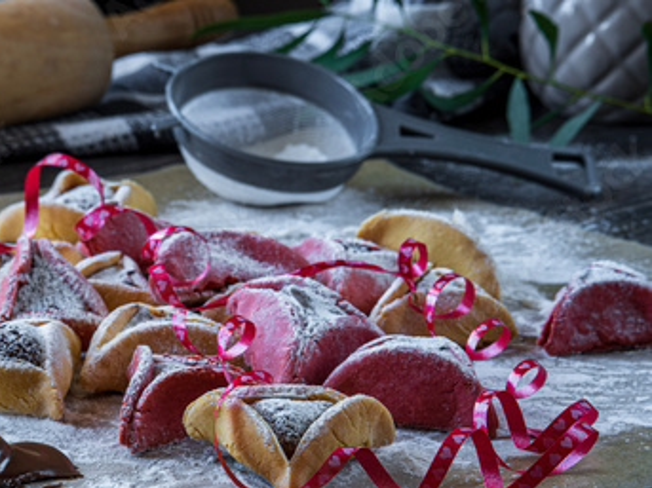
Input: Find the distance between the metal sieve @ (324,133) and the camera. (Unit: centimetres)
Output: It's about 70.1 cm away.
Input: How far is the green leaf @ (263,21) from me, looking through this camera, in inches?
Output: That's 30.0 in.
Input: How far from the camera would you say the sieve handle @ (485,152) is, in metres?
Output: Approximately 0.691 m.
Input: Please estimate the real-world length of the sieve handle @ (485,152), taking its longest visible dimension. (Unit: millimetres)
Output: It's about 100 mm long.
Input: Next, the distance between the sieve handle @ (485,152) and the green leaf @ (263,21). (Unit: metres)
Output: roughly 0.139 m
